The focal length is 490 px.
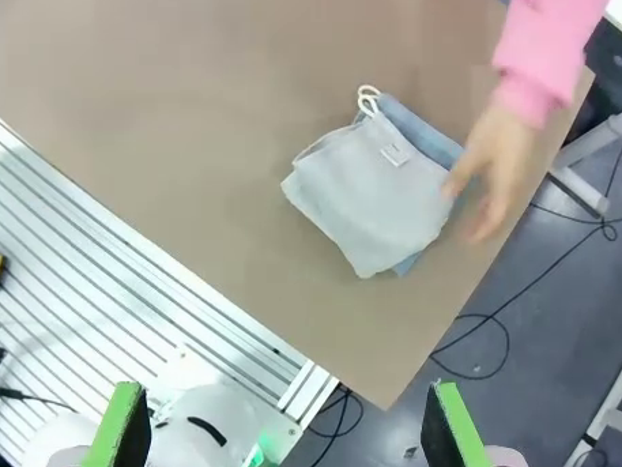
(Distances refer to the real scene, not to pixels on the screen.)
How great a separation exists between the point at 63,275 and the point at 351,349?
51.1 cm

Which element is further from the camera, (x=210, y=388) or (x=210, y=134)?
(x=210, y=388)

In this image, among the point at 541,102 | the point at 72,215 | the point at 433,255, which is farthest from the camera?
the point at 72,215

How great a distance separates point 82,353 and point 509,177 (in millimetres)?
707

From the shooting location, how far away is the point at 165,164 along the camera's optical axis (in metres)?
0.65

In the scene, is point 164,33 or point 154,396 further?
point 154,396

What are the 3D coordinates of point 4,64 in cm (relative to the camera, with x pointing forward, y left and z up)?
(68.2, 50.9, 28.9)

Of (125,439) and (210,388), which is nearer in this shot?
(125,439)

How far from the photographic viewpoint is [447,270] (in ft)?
2.06

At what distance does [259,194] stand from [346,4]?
0.31 m

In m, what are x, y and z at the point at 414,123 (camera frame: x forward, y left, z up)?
(0.633, -0.137, 0.146)

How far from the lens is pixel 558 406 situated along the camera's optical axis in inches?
57.19

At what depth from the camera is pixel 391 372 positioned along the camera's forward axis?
61.5 cm

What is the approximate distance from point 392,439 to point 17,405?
112.5cm

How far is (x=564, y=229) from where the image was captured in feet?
4.97

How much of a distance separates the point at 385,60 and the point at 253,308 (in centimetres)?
38.5

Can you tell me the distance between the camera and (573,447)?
1.43 metres

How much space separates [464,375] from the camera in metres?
1.48

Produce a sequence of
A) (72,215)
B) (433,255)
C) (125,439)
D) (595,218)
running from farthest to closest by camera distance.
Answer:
(595,218) > (72,215) > (433,255) > (125,439)

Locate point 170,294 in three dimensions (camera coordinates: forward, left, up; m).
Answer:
(0.768, 0.225, -0.098)

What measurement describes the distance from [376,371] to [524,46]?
42.7 cm

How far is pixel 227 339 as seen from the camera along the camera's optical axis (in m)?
0.76

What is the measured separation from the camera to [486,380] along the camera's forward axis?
1475 mm
